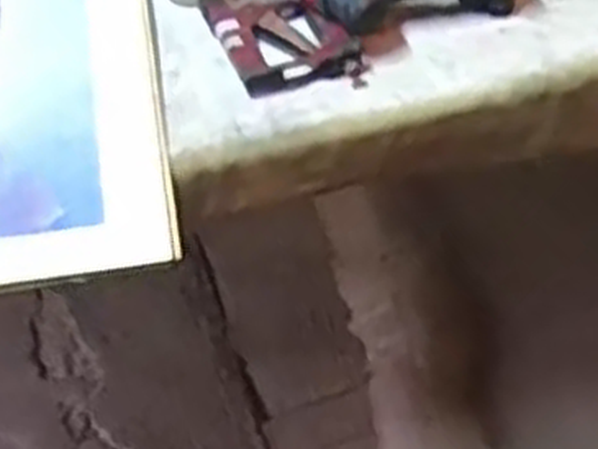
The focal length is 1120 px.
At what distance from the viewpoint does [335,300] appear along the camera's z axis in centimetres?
191.7

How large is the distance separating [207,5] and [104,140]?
24.1 cm

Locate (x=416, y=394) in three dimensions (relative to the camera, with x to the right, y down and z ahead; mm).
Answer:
(188, 271, 1772)

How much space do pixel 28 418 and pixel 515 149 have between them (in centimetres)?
95.2

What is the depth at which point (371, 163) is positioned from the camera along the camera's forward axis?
1.149 meters

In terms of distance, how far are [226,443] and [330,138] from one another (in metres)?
0.786

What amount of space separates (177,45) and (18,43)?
16.7 centimetres

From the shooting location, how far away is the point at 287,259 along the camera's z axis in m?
1.968

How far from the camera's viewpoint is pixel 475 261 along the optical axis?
1989 mm

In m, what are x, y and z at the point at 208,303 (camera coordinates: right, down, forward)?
(-0.150, 0.135, 1.911)

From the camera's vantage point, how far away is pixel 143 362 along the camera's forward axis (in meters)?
1.864

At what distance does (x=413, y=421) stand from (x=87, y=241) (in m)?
0.871

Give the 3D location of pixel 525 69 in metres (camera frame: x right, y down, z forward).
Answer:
(0.232, -0.158, 1.155)

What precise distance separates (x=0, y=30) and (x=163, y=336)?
2.636ft

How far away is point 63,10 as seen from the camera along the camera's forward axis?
1137 mm

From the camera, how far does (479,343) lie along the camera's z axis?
1866 mm

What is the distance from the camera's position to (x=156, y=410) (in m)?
1.804

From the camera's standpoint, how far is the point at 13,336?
6.191 feet
